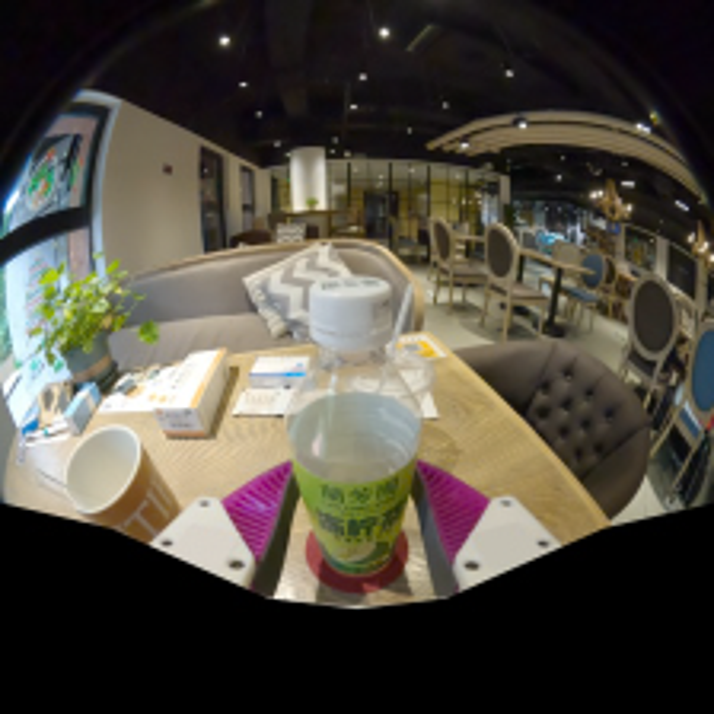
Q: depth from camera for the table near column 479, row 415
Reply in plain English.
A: The table near column 479, row 415 lies at roughly 0.35 metres from the camera.
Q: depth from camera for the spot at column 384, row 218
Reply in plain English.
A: The spot at column 384, row 218 lies at roughly 5.48 metres from the camera.
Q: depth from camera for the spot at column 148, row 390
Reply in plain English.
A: The spot at column 148, row 390 lies at roughly 0.40 metres from the camera.
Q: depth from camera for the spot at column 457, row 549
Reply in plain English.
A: The spot at column 457, row 549 lies at roughly 0.07 metres from the camera.
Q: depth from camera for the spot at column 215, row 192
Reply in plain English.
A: The spot at column 215, row 192 lies at roughly 3.22 metres from the camera.
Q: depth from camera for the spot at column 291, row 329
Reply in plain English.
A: The spot at column 291, row 329 lies at roughly 1.13 metres from the camera.
